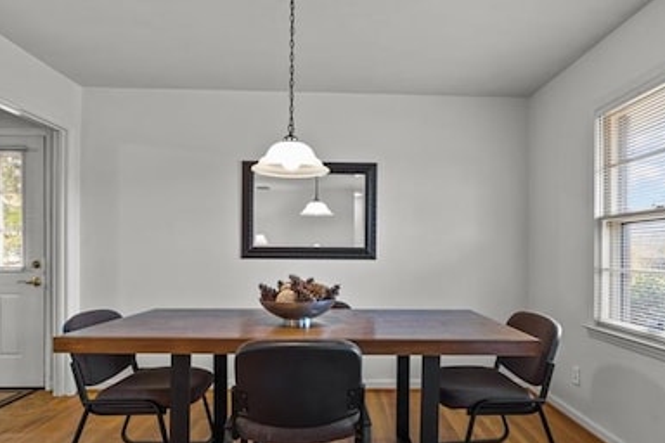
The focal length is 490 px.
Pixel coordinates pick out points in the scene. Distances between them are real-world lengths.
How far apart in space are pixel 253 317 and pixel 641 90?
2.46m

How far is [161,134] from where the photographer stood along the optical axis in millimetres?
4285

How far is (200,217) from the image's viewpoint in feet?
13.9

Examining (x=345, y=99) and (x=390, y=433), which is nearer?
(x=390, y=433)

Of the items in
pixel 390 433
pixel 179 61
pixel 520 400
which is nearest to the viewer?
pixel 520 400

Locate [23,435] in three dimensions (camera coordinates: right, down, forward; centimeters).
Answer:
(-195, 137, 310)

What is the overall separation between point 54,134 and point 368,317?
119 inches

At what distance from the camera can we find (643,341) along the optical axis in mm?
2483

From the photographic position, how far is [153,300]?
165 inches

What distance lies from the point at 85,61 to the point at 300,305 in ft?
8.72

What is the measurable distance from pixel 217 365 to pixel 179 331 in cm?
80

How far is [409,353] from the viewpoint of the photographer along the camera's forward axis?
195 centimetres

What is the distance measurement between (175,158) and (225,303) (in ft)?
4.29

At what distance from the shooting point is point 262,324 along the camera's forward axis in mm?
2380

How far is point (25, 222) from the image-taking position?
13.6ft

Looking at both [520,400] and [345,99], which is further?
[345,99]

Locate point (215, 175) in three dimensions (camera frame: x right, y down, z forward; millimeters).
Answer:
(-985, -373, 4252)

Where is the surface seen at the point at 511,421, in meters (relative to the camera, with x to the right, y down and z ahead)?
(1.26, 1.41, 3.24)

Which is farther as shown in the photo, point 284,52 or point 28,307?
point 28,307

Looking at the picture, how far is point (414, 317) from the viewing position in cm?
268

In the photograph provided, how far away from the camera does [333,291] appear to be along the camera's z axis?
7.86 ft

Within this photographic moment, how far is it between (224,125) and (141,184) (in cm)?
86

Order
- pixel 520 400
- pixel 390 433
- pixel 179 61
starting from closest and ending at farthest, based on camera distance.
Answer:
1. pixel 520 400
2. pixel 390 433
3. pixel 179 61
